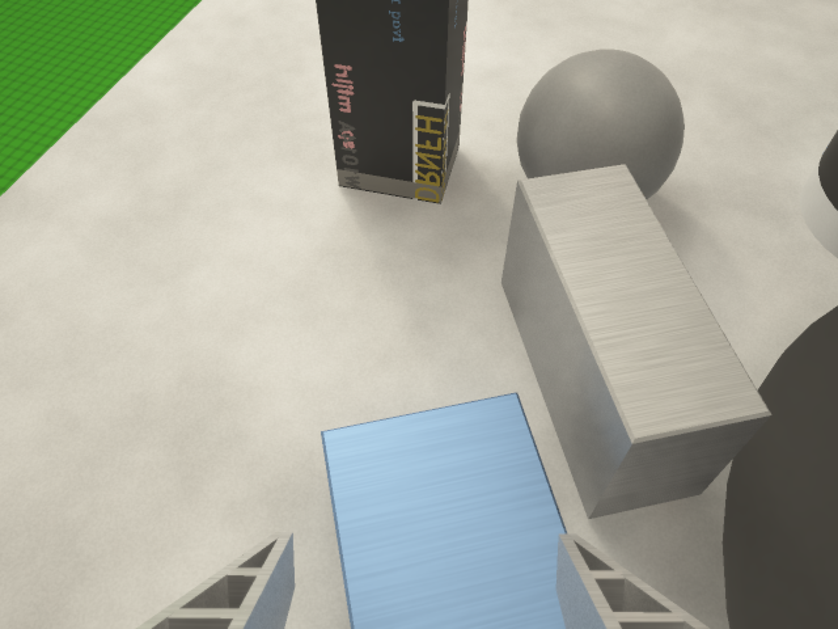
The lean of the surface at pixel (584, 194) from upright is 90 deg.
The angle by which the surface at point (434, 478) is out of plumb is 90 deg.
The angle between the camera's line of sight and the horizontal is 54 deg.
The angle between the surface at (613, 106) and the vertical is 55 deg.
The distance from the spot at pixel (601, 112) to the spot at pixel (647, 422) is 10.7 cm.
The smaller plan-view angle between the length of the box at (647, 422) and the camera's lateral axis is 78 deg.
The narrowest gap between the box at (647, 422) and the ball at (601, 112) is 0.9 cm.
